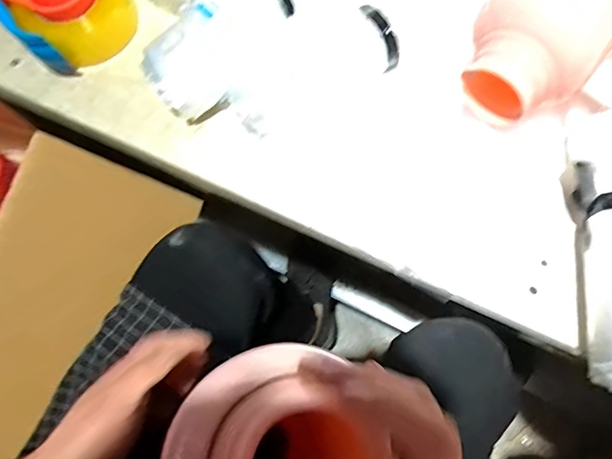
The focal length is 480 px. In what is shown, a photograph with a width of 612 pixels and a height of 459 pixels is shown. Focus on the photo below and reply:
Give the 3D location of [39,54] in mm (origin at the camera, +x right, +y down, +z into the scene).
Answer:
(-281, -187, 564)

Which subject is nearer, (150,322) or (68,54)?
(150,322)

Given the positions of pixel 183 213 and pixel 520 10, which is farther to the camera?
pixel 183 213

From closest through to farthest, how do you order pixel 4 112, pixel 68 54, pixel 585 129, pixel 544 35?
pixel 544 35 → pixel 585 129 → pixel 68 54 → pixel 4 112

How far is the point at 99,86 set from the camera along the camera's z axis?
1.916 feet

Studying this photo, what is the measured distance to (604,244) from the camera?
0.406 meters

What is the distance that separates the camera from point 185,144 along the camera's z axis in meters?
0.575

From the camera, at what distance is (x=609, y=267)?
1.308 feet

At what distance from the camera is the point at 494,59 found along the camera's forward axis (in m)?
0.425

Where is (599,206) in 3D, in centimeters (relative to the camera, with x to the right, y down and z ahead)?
(27.3, -2.1, 41.3)

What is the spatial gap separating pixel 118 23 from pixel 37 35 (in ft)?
0.262

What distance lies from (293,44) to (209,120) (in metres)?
0.133

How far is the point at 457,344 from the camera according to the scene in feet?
1.338

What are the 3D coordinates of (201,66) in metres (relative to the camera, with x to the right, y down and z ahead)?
(-0.105, -0.169, 0.524)

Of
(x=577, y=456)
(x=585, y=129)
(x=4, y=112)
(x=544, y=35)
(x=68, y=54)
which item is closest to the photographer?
(x=544, y=35)

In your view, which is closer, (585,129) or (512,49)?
(512,49)

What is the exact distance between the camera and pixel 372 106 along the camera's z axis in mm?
530

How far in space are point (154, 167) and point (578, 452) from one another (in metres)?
0.877

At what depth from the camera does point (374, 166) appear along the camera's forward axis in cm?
55.6

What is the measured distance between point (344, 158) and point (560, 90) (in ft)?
0.779

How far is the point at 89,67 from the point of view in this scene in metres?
0.592

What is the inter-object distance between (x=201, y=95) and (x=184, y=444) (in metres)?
0.385

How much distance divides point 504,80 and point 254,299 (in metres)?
0.325
